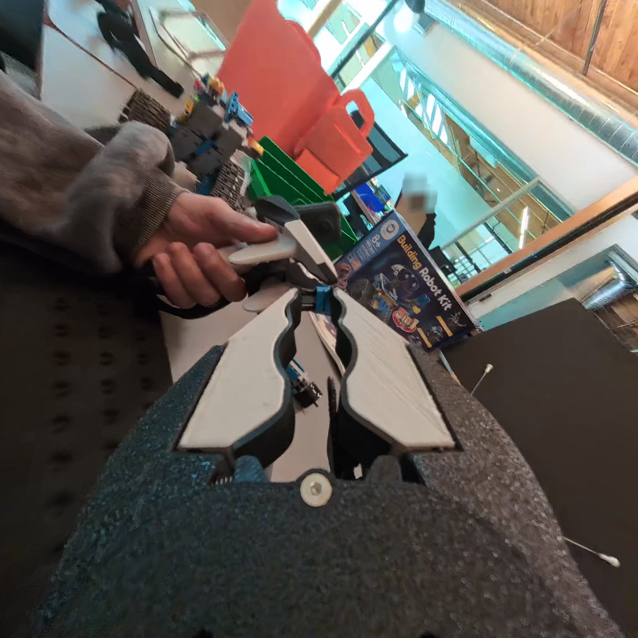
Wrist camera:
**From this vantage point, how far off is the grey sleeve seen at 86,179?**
about 7.6 in

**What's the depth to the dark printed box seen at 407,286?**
about 23.6 in

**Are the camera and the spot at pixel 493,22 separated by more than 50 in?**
yes

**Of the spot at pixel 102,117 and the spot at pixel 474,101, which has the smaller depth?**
the spot at pixel 102,117

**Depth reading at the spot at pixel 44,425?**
about 5.9 in

